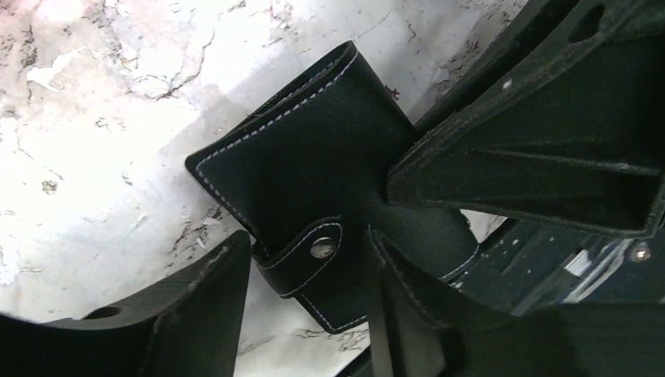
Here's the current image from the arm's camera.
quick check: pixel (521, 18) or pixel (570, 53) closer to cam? pixel (570, 53)
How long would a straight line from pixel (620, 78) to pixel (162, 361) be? 0.127 m
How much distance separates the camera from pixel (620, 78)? 0.105 m
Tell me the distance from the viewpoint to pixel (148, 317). 0.068 m
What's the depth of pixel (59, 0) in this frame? 0.129 m
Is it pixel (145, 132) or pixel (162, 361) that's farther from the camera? pixel (145, 132)
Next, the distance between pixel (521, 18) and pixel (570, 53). 0.035 m
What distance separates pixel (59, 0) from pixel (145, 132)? 0.050 m
